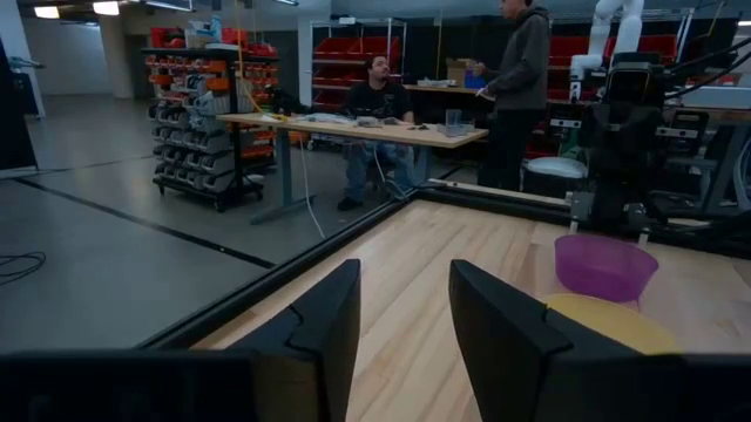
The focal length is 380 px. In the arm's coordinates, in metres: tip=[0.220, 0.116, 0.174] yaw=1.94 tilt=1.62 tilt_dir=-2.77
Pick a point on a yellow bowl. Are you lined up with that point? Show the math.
Yellow bowl: at (606, 317)
Spot straight below the gripper: below the picture
Gap right in the picture ≈ 0.219 m
Gap up in the picture ≈ 0.228 m
Picture right, in the arm's axes = (cos(yaw), sin(yaw)) = (cos(1.94), sin(1.94)) = (-0.361, 0.933)
Picture up, in the arm's axes = (-sin(yaw), cos(yaw)) = (-0.933, -0.361)
Move = gap right × picture right + gap up × picture up = 0.219 × (-0.361, 0.933) + 0.228 × (-0.933, -0.361) = (-0.292, 0.122) m
New position = tip + move = (0.220, 0.116) + (-0.292, 0.122) = (-0.072, 0.238) m
Length of the move = √((-0.292)² + 0.122²) = 0.316 m
Lined up (within 0.02 m)? 0.316 ≥ 0.02, so no
